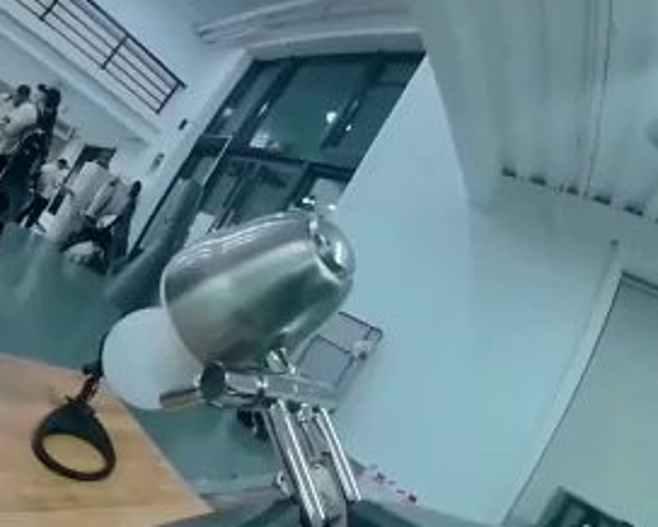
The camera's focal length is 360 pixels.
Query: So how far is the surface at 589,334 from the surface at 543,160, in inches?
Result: 48.0 in.
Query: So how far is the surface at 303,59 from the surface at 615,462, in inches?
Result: 236.2 in.
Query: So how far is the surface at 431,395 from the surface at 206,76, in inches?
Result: 235.1 in.
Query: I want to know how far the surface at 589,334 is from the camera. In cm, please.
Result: 210.8 cm.
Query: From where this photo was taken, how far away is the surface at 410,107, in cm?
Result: 354.9 cm.
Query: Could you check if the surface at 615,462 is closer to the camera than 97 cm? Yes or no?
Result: No.
